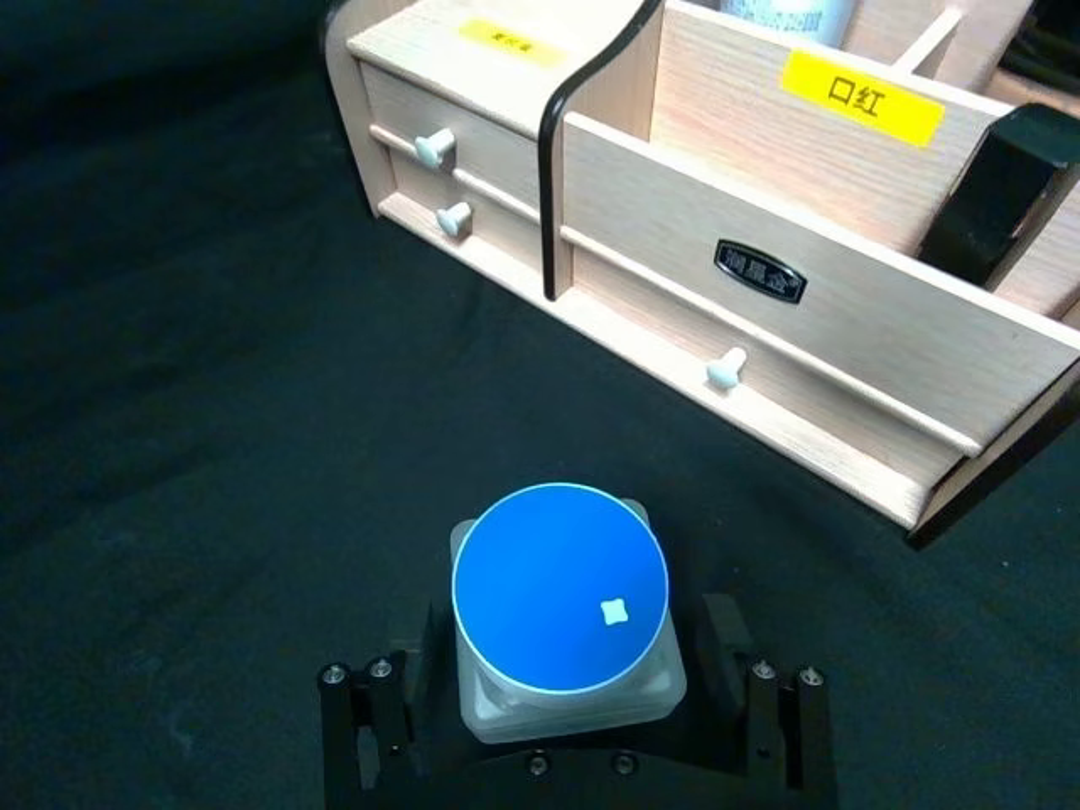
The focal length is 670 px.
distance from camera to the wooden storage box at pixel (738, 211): 8 inches
